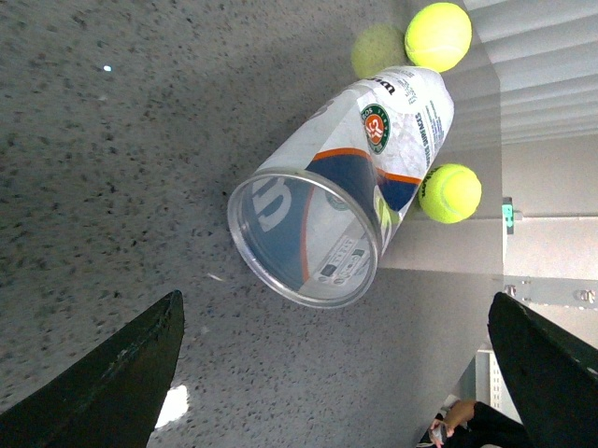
- How long is a straight line from the fingertips to the can? Give it in inches.
= 2.3
